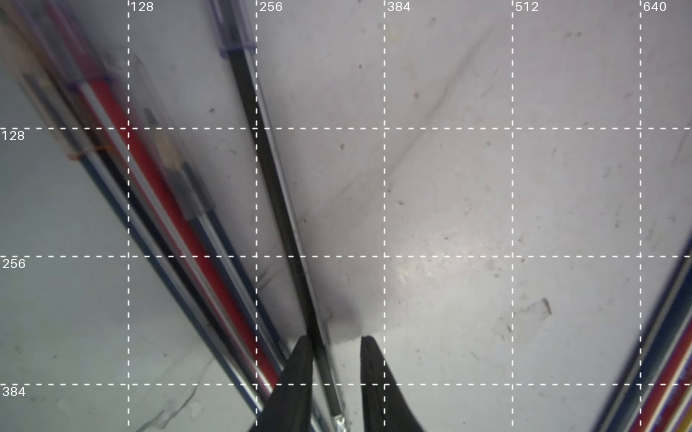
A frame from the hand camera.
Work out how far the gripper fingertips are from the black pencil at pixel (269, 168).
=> ~70 mm
